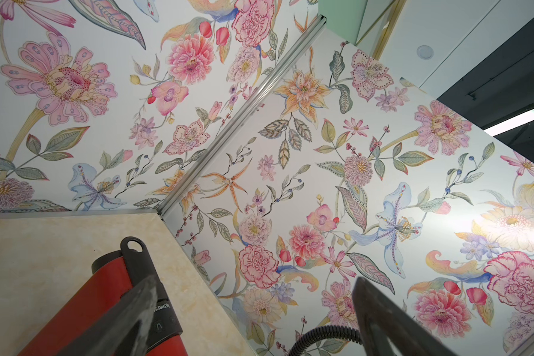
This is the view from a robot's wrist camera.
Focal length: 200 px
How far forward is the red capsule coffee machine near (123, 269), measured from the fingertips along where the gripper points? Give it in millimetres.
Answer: Something like 127 millimetres.
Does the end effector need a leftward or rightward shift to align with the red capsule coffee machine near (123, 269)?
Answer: Left, judging by the image.
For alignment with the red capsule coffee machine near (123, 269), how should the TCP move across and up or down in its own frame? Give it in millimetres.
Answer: It's 178 millimetres left and 139 millimetres down.
